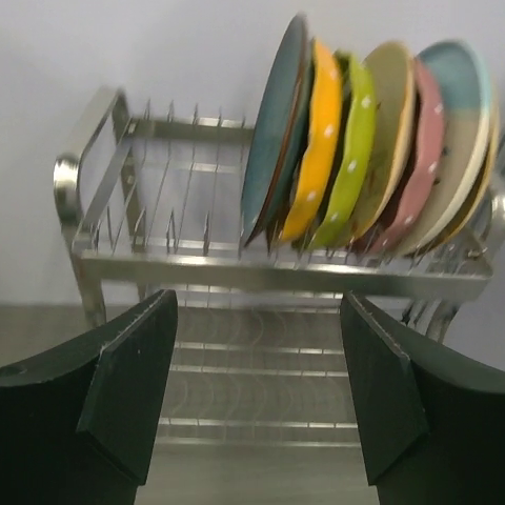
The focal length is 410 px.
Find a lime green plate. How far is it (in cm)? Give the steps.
Location: (356, 147)
Opposite edges: (334, 239), (359, 61)
Size in the image = √((359 − 334)² + (239 − 61)²) = 180 px
True size ≈ 14.9 cm
Depth = focal length × true size / size in the image = 410 × 14.9 / 180 = 33.9 cm
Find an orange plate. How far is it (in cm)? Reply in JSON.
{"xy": [318, 137], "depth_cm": 30.9}
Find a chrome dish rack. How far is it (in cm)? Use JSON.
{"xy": [137, 258], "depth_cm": 33.9}
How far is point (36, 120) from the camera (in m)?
0.498
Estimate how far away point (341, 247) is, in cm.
38.2
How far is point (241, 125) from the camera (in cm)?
52.0
